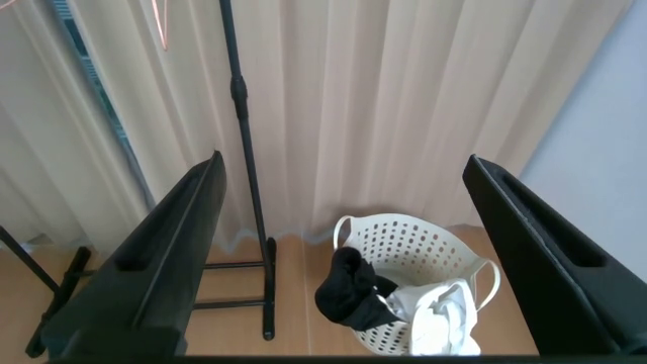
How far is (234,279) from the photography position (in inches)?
50.40

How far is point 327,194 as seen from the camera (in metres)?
1.269

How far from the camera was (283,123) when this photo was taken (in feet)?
3.559

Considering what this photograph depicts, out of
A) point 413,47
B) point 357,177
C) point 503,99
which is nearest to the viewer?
point 413,47

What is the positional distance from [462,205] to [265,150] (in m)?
0.866

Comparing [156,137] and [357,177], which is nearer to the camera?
[156,137]

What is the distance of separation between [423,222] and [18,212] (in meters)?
1.469

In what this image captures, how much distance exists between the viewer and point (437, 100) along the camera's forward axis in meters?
1.006

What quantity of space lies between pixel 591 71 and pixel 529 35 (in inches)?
9.71

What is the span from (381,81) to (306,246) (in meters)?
0.779

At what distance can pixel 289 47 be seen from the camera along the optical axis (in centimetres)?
89.6

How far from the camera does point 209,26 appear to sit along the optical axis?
820mm

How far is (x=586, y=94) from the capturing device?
38.26 inches

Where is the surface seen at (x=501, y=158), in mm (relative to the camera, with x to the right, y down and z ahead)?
(667, -90, 1225)

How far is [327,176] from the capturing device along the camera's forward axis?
1197 mm

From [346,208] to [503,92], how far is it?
69.3cm

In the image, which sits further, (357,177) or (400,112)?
(357,177)

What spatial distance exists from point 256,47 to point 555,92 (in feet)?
2.967

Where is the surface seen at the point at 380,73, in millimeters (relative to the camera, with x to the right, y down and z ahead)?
(158, -299, 902)

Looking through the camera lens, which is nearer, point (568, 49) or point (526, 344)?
point (568, 49)

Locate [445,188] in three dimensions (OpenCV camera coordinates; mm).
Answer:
(490, 25, 1320)

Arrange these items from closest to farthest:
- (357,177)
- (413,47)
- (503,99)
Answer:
(413,47) → (503,99) → (357,177)

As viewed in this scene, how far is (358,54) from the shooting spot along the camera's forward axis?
0.902 metres
